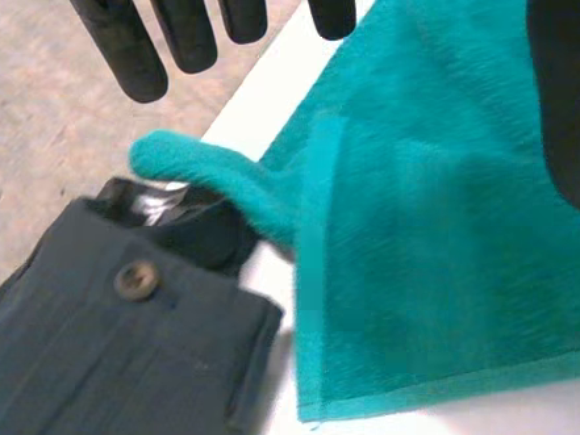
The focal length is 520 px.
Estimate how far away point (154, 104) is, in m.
0.681
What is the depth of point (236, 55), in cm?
73.1
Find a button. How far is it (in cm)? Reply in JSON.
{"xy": [136, 281], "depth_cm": 23.0}
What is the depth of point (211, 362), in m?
0.224
